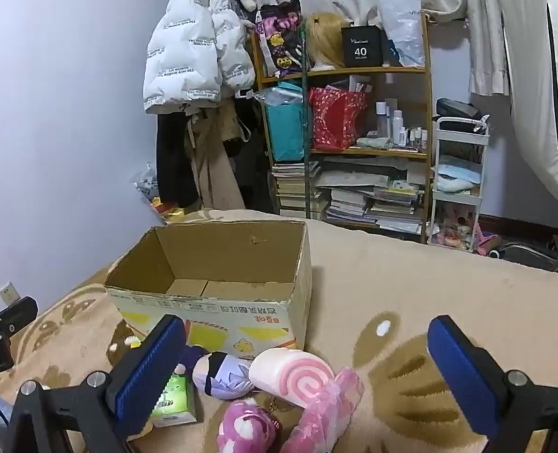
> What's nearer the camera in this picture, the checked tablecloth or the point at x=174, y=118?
This image doesn't seem to have a checked tablecloth in it.
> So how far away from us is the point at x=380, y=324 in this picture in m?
I'd say 0.342 m.
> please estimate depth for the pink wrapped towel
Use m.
That's 0.209 m.
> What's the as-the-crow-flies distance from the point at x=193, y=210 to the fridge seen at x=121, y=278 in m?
No fridge in view, so I can't say.
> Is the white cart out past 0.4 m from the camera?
yes
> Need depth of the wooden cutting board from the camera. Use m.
The camera can't see the wooden cutting board from here.
